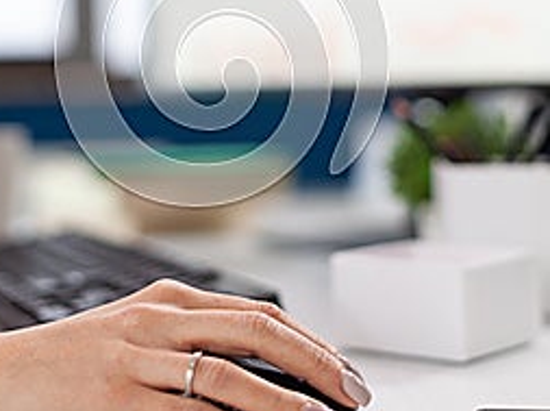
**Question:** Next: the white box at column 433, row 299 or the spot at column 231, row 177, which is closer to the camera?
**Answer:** white box at column 433, row 299

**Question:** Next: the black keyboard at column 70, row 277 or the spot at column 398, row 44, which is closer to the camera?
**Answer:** black keyboard at column 70, row 277

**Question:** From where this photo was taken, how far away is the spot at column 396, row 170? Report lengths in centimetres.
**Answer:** 167.2

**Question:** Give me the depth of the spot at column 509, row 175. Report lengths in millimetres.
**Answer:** 1420

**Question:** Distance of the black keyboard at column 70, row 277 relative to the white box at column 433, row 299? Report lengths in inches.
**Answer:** 10.3

